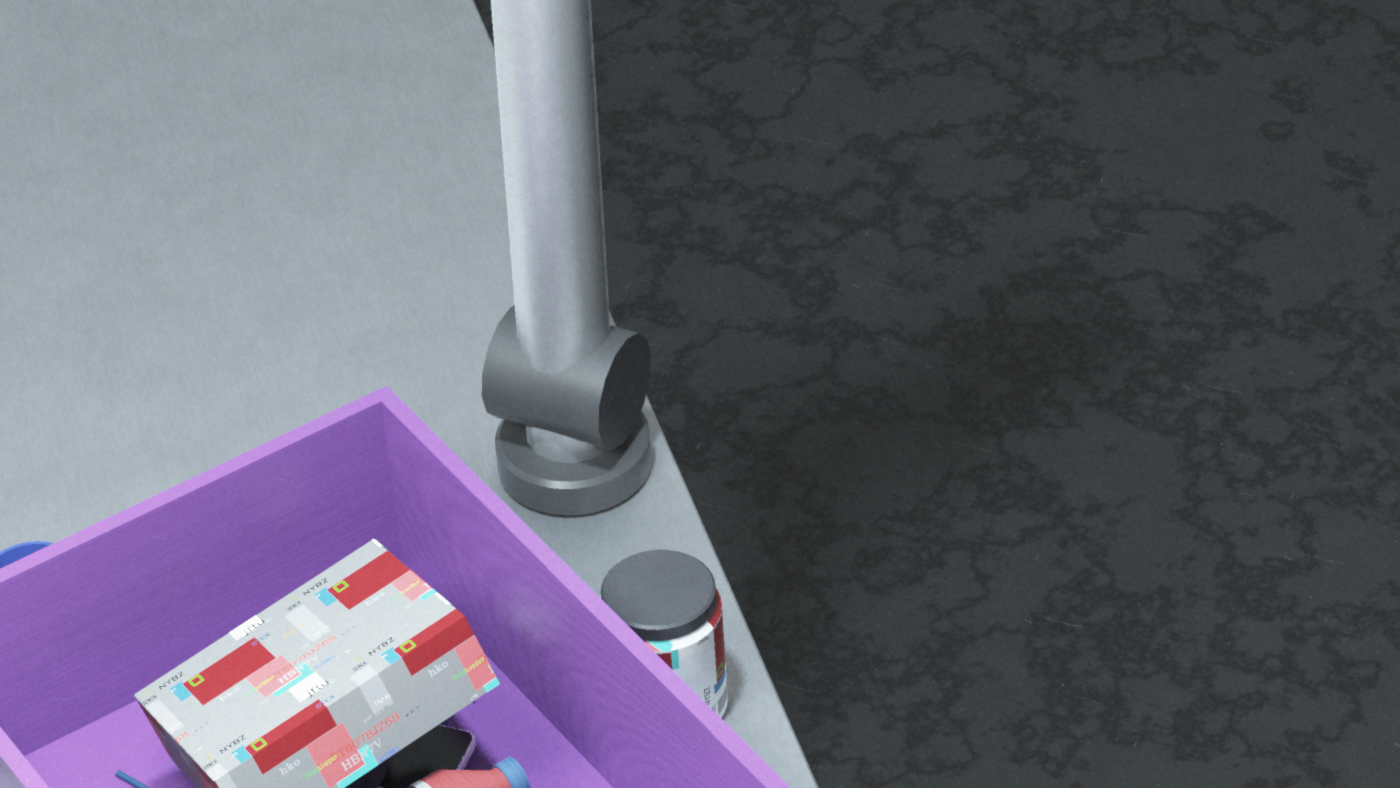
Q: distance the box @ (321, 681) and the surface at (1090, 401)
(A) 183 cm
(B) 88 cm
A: (A) 183 cm
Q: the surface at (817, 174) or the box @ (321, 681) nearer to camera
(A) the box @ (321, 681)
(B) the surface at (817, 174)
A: (A) the box @ (321, 681)
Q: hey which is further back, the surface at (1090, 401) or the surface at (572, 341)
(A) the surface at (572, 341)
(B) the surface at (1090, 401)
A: (B) the surface at (1090, 401)
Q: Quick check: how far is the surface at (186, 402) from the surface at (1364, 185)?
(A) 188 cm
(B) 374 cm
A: (A) 188 cm
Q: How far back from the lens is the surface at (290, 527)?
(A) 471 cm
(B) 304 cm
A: (B) 304 cm
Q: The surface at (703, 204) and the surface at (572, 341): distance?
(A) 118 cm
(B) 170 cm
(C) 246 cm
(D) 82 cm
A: (B) 170 cm
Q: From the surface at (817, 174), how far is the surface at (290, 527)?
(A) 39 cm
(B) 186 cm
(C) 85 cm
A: (B) 186 cm
